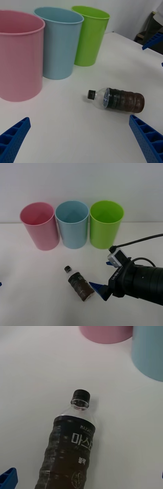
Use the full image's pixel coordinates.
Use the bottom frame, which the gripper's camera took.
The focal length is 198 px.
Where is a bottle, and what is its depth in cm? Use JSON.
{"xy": [68, 455], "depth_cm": 26.9}
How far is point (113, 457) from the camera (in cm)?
32.9
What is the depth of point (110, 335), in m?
0.430
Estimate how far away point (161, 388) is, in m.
0.382
